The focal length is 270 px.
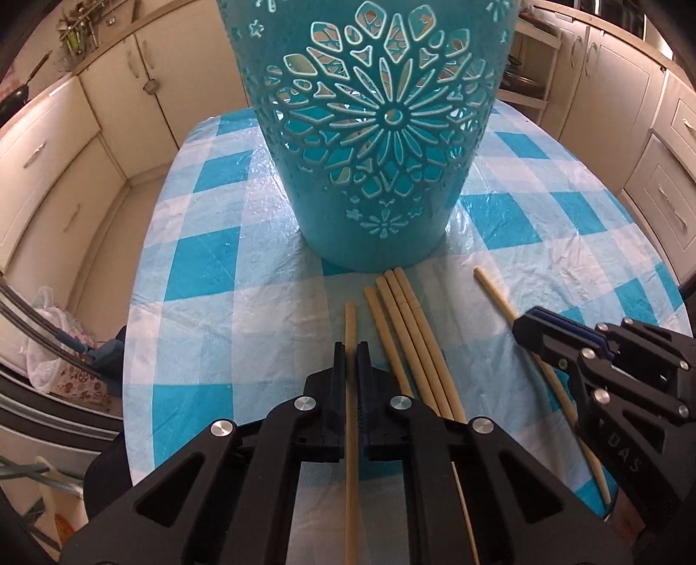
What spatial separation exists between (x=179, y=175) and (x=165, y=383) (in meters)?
0.214

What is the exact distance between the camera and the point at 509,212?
18.0cm

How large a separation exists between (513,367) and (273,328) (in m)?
0.133

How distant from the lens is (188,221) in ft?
0.623

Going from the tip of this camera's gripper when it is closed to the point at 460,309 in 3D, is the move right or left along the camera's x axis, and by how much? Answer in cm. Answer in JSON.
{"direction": "right", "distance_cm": 6.4}

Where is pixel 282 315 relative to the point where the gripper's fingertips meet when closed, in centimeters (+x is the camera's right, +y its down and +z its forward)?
(-3.5, -1.7, 1.4)

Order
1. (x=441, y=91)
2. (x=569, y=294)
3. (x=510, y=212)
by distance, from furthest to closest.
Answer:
1. (x=510, y=212)
2. (x=569, y=294)
3. (x=441, y=91)

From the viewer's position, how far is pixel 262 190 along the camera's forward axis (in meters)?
0.201

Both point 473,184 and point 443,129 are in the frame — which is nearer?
point 443,129

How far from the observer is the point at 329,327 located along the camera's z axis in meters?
0.140

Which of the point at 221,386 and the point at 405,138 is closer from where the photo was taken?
the point at 405,138

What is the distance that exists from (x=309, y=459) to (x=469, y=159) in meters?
0.127

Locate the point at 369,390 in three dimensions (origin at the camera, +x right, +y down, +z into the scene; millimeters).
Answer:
(8, 37, 86)

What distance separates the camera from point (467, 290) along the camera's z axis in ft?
0.479

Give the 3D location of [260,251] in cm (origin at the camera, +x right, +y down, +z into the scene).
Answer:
(-5.6, -2.0, 16.9)

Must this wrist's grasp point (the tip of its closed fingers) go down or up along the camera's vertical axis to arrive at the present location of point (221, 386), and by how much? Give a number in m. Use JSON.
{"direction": "down", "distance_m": 0.020}

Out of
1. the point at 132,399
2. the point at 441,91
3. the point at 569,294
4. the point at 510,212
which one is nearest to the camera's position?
the point at 441,91

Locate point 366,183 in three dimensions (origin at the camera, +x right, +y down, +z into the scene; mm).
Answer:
(8, -37, 96)

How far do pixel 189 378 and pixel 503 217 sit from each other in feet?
0.781

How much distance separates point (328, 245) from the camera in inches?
5.67

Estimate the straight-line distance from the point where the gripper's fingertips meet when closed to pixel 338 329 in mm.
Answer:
14

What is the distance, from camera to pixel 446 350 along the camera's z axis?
0.128 meters

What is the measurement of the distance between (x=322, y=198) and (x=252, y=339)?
0.083 metres

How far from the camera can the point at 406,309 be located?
139 millimetres

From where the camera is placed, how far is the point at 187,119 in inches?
31.43

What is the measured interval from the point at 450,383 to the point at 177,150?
129.5cm

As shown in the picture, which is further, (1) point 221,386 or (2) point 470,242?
(2) point 470,242
